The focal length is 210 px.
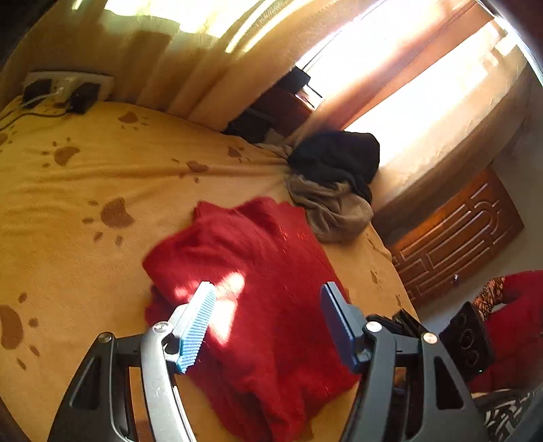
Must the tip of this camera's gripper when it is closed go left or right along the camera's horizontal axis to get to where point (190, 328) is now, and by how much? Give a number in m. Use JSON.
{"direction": "left", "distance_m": 0.032}

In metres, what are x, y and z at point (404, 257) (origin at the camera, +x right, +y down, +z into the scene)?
(1.500, 0.273, 1.939)

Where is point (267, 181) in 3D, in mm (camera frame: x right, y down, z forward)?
(-1, -106, 430)

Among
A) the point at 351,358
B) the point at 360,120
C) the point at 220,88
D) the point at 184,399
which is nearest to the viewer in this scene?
the point at 351,358

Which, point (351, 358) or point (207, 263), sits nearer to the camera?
point (351, 358)

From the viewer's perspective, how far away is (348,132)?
538 millimetres

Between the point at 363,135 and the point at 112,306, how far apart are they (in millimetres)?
684

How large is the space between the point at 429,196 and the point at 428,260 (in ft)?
4.19

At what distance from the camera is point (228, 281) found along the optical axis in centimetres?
17.7

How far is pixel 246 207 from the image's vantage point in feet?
0.90

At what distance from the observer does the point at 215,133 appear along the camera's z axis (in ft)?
1.36

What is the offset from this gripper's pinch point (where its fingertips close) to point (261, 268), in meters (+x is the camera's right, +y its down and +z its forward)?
(-0.006, 0.001, 0.077)

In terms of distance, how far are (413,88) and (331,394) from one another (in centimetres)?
85.0

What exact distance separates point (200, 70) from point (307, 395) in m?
0.50

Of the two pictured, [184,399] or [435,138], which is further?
[435,138]

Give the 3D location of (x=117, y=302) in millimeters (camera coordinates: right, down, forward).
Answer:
(-136, 64, 147)

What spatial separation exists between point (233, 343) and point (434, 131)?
93.2 cm

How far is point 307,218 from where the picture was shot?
0.43m

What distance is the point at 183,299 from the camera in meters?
0.14

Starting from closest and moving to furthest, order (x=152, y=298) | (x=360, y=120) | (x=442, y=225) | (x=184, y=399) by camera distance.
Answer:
(x=184, y=399), (x=152, y=298), (x=360, y=120), (x=442, y=225)

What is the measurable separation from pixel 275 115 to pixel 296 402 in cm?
54.8

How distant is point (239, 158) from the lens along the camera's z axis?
40.7cm

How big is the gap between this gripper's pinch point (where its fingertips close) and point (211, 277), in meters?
0.06

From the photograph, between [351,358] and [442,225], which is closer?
[351,358]

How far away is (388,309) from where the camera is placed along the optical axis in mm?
467

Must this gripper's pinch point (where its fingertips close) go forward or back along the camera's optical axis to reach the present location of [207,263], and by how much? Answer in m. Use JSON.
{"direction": "forward", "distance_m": 0.045}

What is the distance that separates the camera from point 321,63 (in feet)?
1.48
